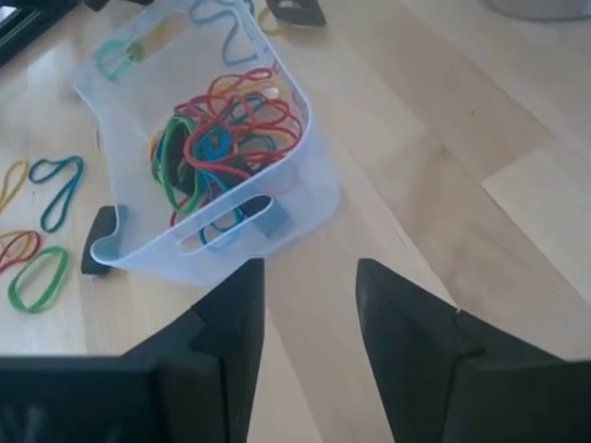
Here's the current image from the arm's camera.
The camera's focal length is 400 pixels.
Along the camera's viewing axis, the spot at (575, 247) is 7.7 inches out.
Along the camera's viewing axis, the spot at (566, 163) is 8.4 inches out.
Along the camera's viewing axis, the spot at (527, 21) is 10.2 inches out.
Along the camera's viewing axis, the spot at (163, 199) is 12.4 inches out.
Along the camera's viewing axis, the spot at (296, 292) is 9.4 inches out.
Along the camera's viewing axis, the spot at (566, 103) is 9.0 inches out.
